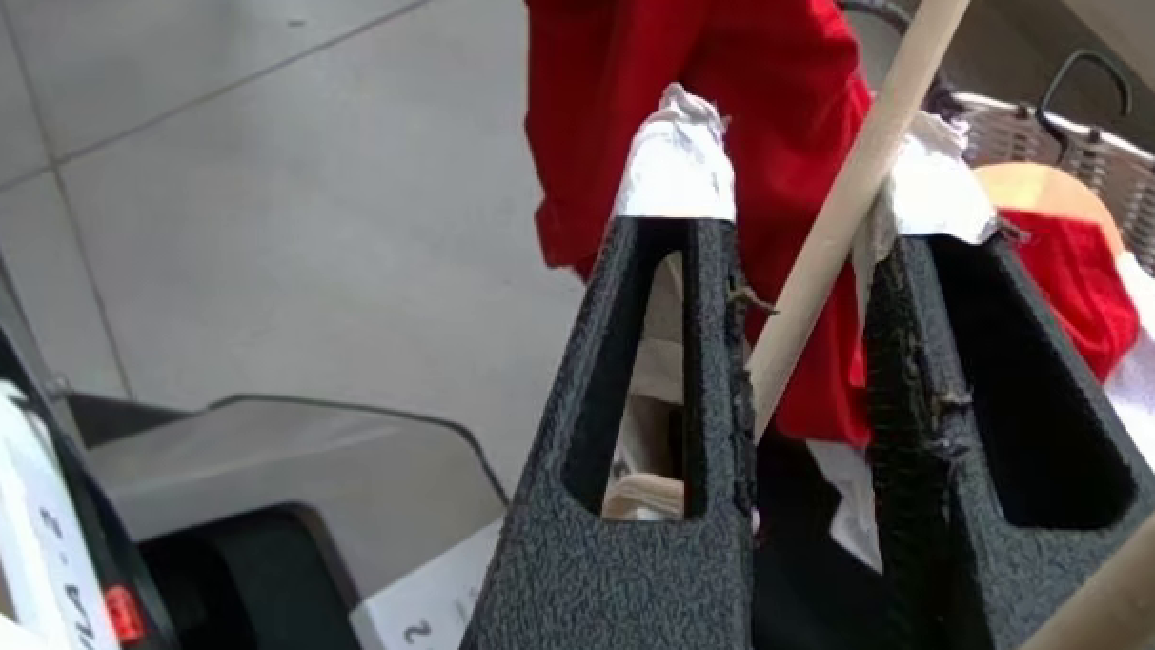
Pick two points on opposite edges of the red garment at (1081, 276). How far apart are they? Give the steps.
Real size: about 8.1 cm
Endpoints: (1043, 216), (1128, 350)
Size in the image = sqrt((1128 - 1043)^2 + (350 - 216)^2) = 159 px
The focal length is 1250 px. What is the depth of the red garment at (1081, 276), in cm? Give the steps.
Depth = focal length * real size / size in the image = 1250 * 8.1 / 159 = 63.7 cm
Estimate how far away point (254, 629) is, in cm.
67.0
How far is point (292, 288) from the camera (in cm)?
108.3
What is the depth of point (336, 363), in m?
1.038
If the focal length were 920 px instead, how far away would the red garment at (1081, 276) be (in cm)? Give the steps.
Depth = focal length * real size / size in the image = 920 * 8.1 / 159 = 46.9 cm
